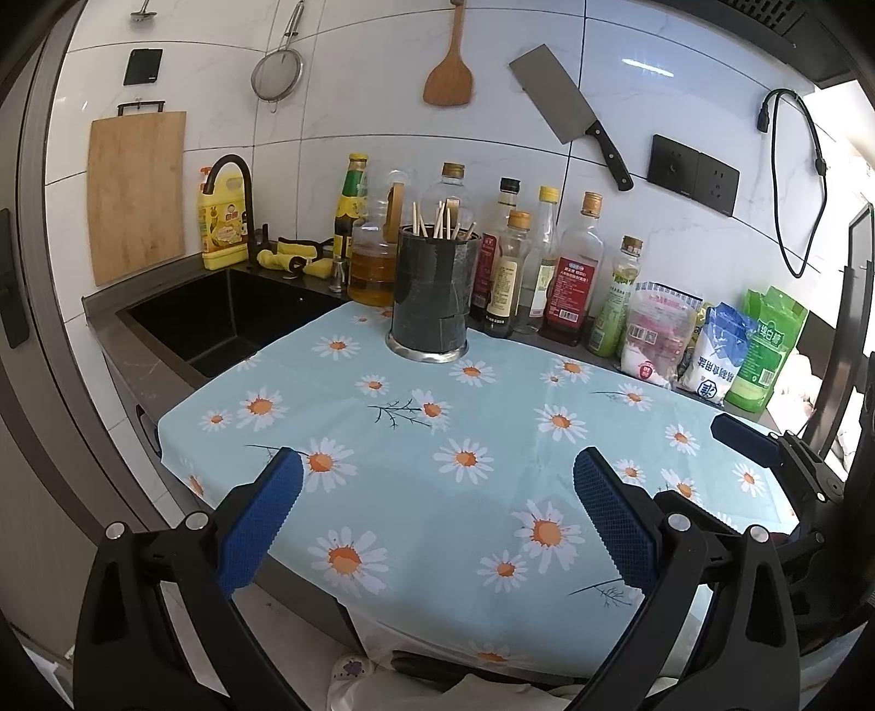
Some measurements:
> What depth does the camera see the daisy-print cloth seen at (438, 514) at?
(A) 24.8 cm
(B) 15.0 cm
A
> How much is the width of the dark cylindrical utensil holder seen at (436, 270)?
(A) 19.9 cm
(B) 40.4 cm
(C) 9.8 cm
C
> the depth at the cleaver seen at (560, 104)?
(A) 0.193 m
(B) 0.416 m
B
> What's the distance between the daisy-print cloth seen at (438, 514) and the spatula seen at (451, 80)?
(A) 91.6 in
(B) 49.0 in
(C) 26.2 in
C
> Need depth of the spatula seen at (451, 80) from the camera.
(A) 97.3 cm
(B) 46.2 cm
B
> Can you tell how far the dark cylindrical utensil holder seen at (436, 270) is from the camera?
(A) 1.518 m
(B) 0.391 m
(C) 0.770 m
B
